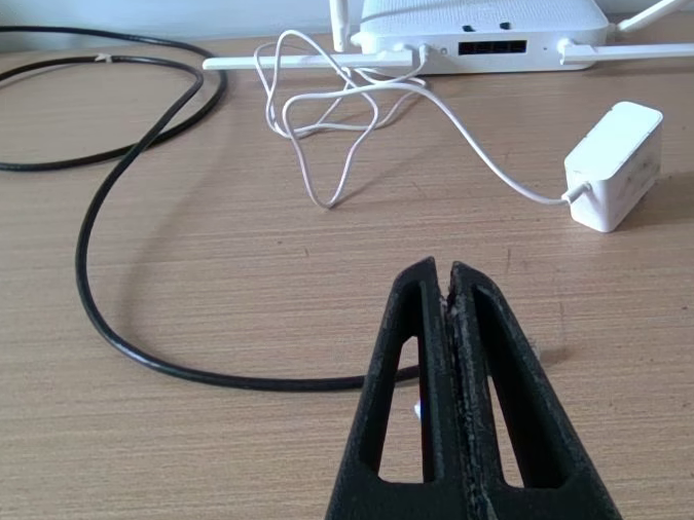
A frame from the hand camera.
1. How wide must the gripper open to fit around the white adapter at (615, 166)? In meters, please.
0.072 m
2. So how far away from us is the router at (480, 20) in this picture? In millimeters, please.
574 mm
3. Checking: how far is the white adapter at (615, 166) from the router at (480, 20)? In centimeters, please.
28.6 cm
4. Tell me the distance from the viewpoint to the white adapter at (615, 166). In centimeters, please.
35.2 cm
